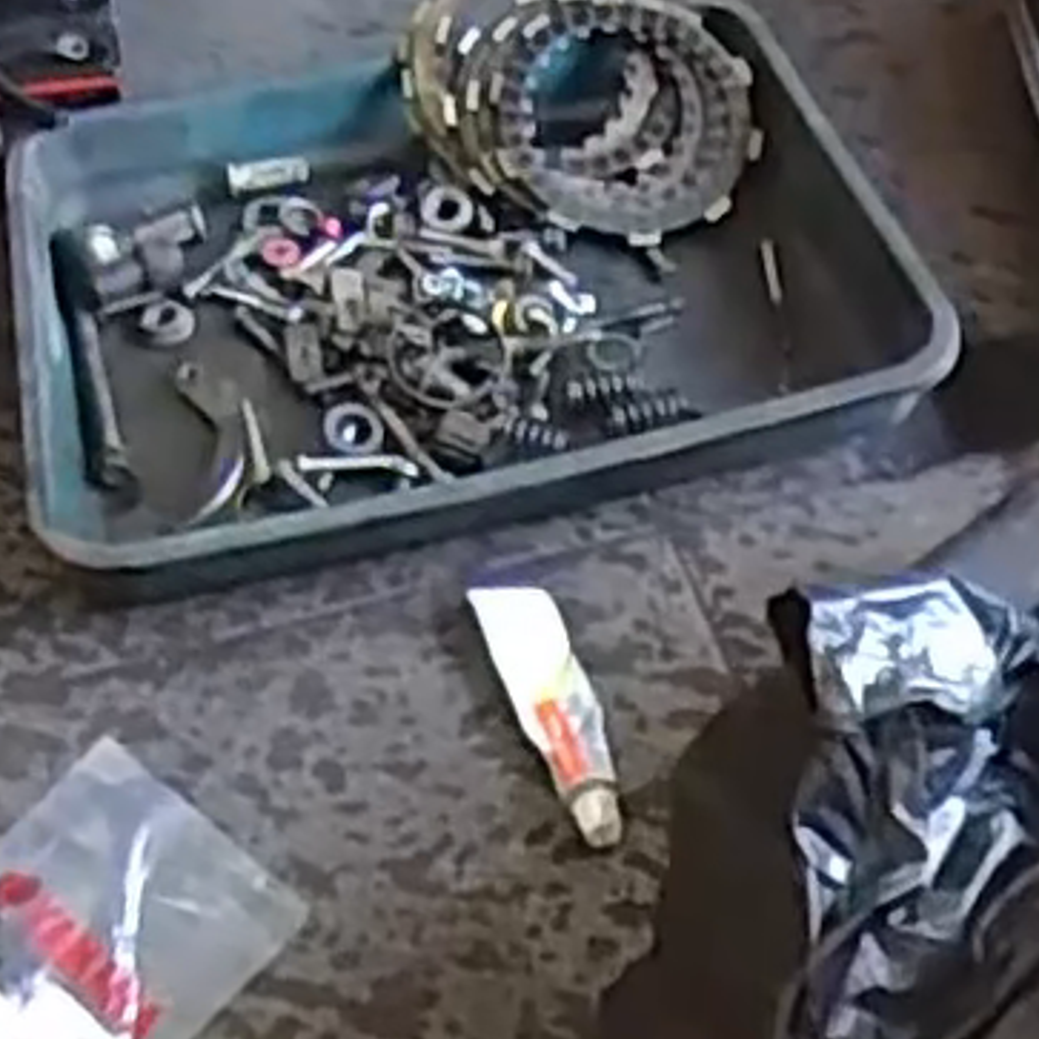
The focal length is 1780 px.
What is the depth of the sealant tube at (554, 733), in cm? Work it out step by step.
Endpoints: (501, 585), (615, 847)
Real size ≈ 9.9 cm
Apparent size = sqrt((615 - 501)^2 + (847 - 585)^2) = 286 px
Distance = focal length * real size / apparent size = 1780 * 9.9 / 286 = 61.6 cm
